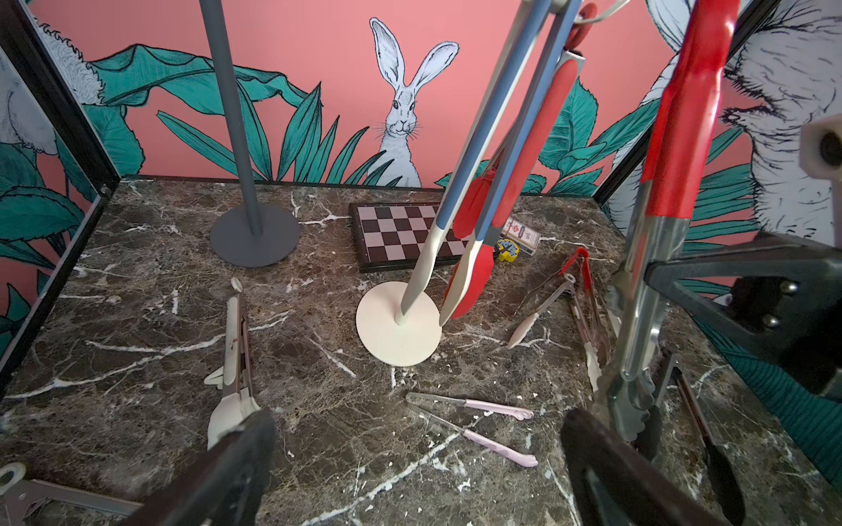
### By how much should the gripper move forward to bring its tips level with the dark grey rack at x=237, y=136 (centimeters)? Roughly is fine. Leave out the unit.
34

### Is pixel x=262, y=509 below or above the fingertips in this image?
Below.

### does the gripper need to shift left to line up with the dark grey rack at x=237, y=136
Yes.

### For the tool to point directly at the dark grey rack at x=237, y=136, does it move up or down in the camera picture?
up

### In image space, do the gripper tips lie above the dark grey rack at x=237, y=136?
No.

